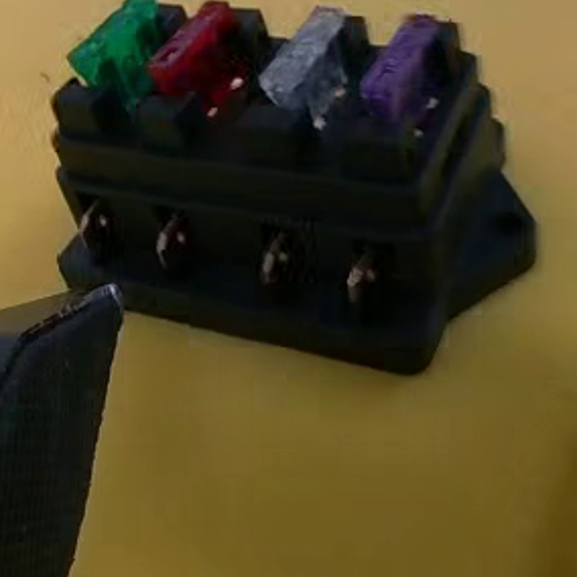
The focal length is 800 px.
Operator: If the purple fuse at pixel [397, 86] were slid straight up to the top edge of the photo, would it still be in the left half?
Robot: no
Operator: The arm sets a ruler down so it separates the green fuse at pixel [112, 55] from the purple fuse at pixel [397, 86]. Which side of the ruler is the green fuse at pixel [112, 55] on in the image, left or right?
Robot: left
Operator: To push the red fuse at pixel [200, 61] off the farther of the photo's left and right edges, which side of it do I poke, right or left?
Robot: left
Operator: Suppose a coordinate system puts the green fuse at pixel [112, 55] at a higher x than the red fuse at pixel [200, 61]. Toward which image side, right or left, does x increase?
Robot: left
Operator: If the red fuse at pixel [200, 61] and the small black rectangular fuse box at pixel [303, 194] were moved into a crowded drawer, which would need the smaller clear patch, the red fuse at pixel [200, 61] or the small black rectangular fuse box at pixel [303, 194]?
Robot: the red fuse
Operator: If a sorter got both items wrong, which would it have put in the 'large' bin: the red fuse at pixel [200, 61] or the small black rectangular fuse box at pixel [303, 194]?
Robot: the red fuse
